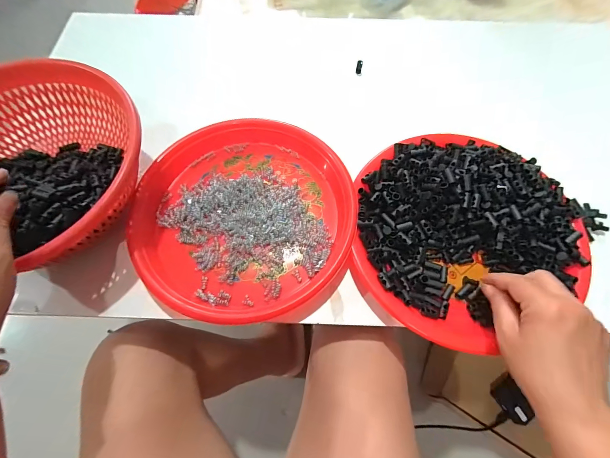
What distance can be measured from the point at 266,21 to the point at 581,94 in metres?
0.554

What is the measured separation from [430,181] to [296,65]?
1.261 ft

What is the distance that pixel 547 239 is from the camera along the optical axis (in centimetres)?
32.3

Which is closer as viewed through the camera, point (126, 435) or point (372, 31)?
point (126, 435)

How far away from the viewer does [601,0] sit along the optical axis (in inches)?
23.70

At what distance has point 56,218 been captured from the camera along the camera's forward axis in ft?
0.957

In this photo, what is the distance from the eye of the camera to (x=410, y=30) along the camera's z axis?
1.844 feet

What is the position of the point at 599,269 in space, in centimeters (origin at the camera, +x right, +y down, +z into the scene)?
(46.0, 6.3, 48.6)

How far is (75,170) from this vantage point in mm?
335

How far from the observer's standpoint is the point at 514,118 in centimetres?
51.3

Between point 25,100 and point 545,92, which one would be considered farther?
point 545,92

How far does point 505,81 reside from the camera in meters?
0.536

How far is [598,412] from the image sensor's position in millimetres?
220

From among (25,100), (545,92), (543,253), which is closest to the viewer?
(543,253)

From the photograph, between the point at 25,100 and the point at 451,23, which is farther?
the point at 451,23

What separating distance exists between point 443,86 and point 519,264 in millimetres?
385

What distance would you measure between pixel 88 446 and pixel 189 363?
15.0 cm

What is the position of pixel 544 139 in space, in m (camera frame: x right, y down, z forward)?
(0.371, -0.139, 0.481)

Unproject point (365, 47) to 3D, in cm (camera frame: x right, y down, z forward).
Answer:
(11.1, -33.4, 57.3)

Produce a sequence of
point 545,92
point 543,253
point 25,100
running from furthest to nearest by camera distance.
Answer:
point 545,92, point 25,100, point 543,253

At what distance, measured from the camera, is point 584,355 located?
0.230m

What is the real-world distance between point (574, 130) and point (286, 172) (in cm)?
43.5

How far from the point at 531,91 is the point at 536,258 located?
1.163ft
